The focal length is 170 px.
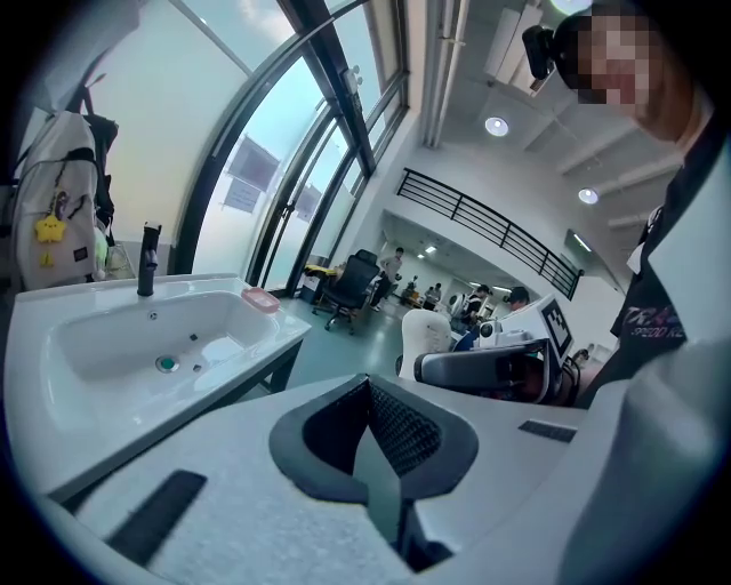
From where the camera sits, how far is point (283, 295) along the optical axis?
2387 millimetres

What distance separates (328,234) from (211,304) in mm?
2620

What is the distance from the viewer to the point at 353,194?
9.737 ft

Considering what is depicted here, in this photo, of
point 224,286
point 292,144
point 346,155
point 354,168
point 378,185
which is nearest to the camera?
point 224,286

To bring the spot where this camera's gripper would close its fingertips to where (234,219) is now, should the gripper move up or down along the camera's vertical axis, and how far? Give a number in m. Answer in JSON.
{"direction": "up", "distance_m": 0.634}

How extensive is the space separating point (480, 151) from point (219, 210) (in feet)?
18.475

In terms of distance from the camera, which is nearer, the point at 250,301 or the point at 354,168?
the point at 250,301

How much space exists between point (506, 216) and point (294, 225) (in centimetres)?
481.8

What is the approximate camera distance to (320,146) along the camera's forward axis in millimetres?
1496

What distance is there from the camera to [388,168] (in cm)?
297.0

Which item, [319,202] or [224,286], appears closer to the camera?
[224,286]

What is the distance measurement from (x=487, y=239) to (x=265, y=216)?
461.4 centimetres

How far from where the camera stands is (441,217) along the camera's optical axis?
12.693ft

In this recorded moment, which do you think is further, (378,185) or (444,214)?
(444,214)

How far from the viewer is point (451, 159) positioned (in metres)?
3.554

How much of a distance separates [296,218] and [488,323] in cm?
211.8

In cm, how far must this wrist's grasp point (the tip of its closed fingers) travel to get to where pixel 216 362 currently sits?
48.5

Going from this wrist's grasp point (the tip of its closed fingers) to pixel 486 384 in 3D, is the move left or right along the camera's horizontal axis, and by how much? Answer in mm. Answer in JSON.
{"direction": "right", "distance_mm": 80}

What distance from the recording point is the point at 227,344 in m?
0.422

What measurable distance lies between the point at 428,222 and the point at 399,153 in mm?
1726

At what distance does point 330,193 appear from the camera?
84.86 inches

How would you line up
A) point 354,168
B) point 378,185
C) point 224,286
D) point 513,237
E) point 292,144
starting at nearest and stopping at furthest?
point 224,286
point 292,144
point 354,168
point 378,185
point 513,237

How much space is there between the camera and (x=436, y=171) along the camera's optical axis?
145.75 inches

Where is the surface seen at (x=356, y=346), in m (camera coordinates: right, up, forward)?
(-0.110, -0.714, 2.120)

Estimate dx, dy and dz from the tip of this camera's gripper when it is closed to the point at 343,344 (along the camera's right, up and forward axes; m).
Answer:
(-0.279, -0.602, 1.914)

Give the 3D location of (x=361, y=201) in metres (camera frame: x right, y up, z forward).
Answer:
(-0.080, 1.725, 3.121)

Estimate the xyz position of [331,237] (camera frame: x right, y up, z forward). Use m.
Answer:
(-0.612, 0.970, 3.012)
